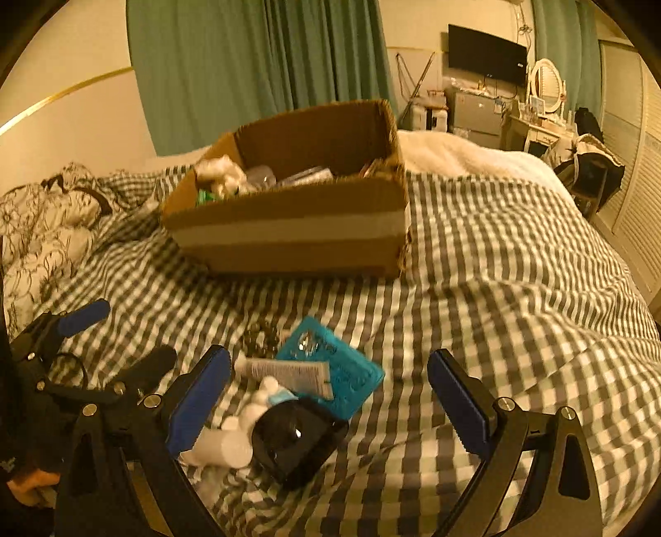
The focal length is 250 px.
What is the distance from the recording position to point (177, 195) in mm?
268

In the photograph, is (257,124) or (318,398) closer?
(318,398)

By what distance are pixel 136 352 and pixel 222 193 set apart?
0.224 m

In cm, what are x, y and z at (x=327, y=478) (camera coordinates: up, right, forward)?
(-13.6, -0.2, 13.3)

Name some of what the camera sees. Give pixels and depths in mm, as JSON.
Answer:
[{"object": "checked bedcover", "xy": [496, 289], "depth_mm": 195}, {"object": "grey-white tube", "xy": [285, 371], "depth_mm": 206}, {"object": "cardboard box", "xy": [289, 235], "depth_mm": 242}, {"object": "white crumpled mass", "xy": [221, 173], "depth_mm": 296}]

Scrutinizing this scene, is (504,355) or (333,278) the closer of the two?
(504,355)

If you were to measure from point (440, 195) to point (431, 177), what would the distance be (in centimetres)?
3.3

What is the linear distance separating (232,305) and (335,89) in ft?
7.440

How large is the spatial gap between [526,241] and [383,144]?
0.824 ft

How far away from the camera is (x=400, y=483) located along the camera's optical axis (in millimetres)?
96

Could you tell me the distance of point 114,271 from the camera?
0.812 ft

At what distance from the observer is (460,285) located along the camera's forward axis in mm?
230

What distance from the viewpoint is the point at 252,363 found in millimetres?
227

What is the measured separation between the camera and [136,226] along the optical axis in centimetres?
31.6

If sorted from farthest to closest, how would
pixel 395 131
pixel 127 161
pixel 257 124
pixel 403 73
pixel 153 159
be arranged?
1. pixel 403 73
2. pixel 153 159
3. pixel 127 161
4. pixel 257 124
5. pixel 395 131

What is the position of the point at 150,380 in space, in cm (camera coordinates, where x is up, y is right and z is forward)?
(-5.7, -10.0, 10.6)

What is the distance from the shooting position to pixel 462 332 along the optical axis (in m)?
0.185

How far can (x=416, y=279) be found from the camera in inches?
11.13
